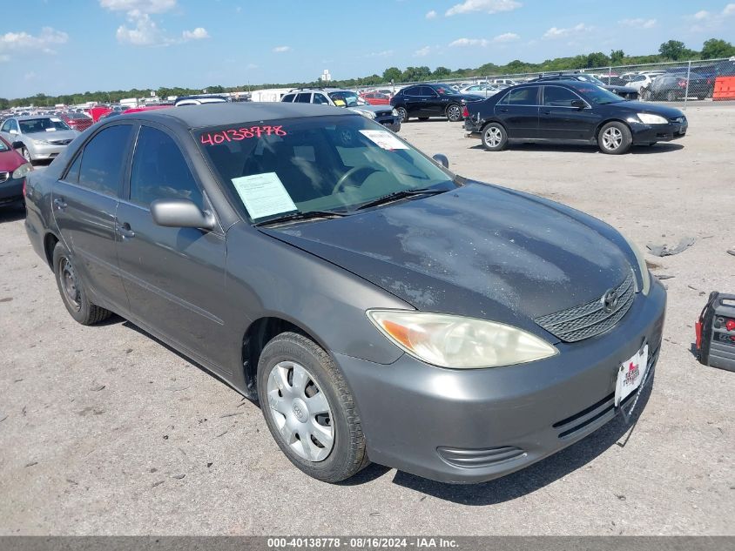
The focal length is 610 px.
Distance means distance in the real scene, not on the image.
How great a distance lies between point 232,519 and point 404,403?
99 centimetres

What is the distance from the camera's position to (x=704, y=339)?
372 cm

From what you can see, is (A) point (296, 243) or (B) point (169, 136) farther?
(B) point (169, 136)

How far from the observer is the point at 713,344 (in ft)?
12.1

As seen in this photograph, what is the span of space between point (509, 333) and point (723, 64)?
27823mm

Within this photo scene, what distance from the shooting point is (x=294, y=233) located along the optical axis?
2998 mm

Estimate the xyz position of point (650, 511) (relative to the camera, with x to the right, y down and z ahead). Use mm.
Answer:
(1186, 987, 2567)

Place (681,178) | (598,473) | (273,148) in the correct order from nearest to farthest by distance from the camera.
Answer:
(598,473) → (273,148) → (681,178)

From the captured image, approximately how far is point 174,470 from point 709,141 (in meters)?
14.3

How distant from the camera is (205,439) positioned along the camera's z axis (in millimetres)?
3316

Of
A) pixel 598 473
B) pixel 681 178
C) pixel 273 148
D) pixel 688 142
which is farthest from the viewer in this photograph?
pixel 688 142

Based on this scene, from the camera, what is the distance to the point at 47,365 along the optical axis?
14.3 ft

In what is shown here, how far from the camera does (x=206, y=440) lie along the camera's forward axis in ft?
10.8

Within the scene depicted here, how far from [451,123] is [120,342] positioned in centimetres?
2183

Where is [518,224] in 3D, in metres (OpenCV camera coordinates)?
(0.81, -0.28, 3.30)

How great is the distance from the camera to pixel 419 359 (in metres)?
2.36

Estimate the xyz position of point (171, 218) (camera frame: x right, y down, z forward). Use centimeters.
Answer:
(-98, -29, 306)

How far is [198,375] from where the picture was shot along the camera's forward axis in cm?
404

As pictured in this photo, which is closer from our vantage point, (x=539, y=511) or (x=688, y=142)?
(x=539, y=511)

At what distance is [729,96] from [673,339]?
84.7 feet

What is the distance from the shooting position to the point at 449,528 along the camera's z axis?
8.37ft

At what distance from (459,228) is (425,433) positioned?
1.17m
